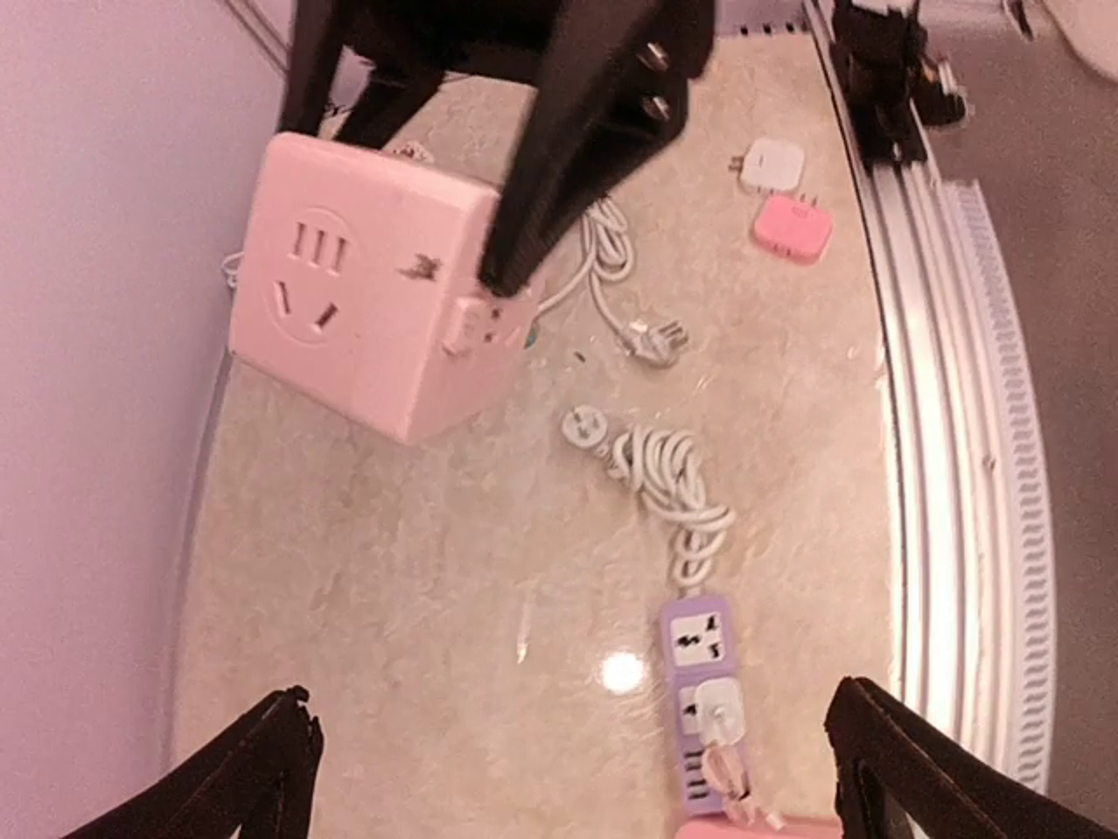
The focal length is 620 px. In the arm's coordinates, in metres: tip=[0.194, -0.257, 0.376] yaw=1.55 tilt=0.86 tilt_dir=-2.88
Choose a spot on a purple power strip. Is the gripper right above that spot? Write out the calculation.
Purple power strip: pixel (696, 630)
Spot straight below the gripper: (721, 658)
Offset right in the image ≈ -0.016 m
Offset up in the image ≈ 0.021 m
Image right, in the arm's axes = (cos(yaw), sin(yaw)) = (cos(1.55), sin(1.55)) = (0.021, 1.000)
Image up, in the arm's axes = (-sin(yaw), cos(yaw)) = (-1.000, 0.021)
Move = offset right × image right + offset up × image up = -0.016 × (0.021, 1.000) + 0.021 × (-1.000, 0.021) = (-0.021, -0.016) m
New position = tip + move = (0.194, -0.257) + (-0.021, -0.016) = (0.173, -0.273) m
Distance to move = √((-0.021)² + (-0.016)²) = 0.026 m
Lined up (within 0.02 m)? 0.026 ≥ 0.02, so no
